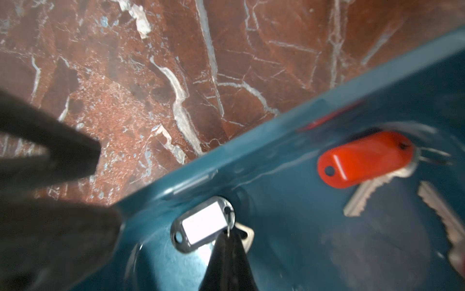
how big is the white label at [207, 221] lengthwise
[A] 5.1 centimeters [B] 2.6 centimeters [C] 1.3 centimeters
B
will need to grip the white label at [207, 221], how wide is it
1.4 centimeters
